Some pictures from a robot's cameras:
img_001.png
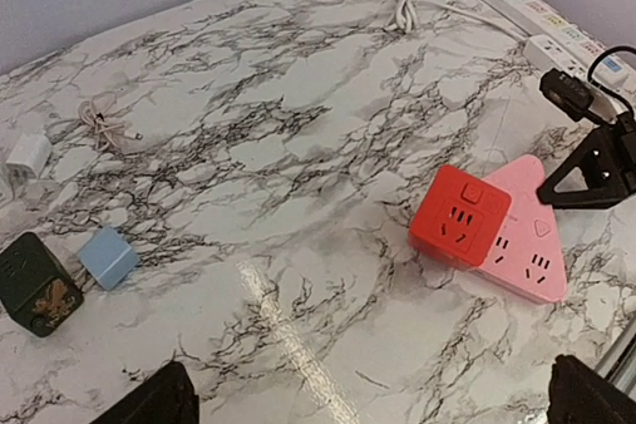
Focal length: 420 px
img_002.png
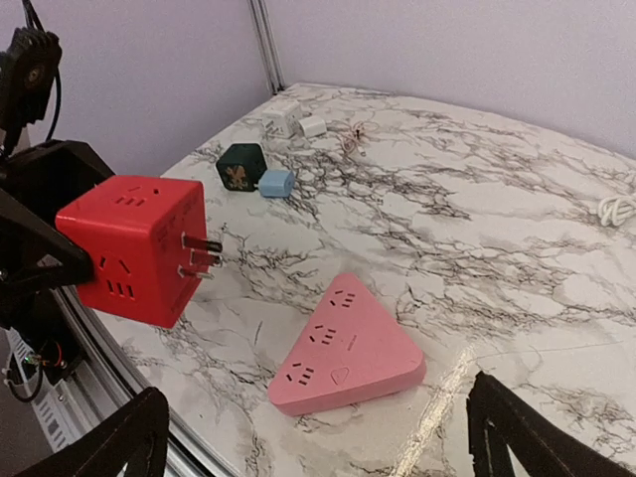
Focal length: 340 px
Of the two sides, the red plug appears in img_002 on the left.
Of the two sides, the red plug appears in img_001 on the right.
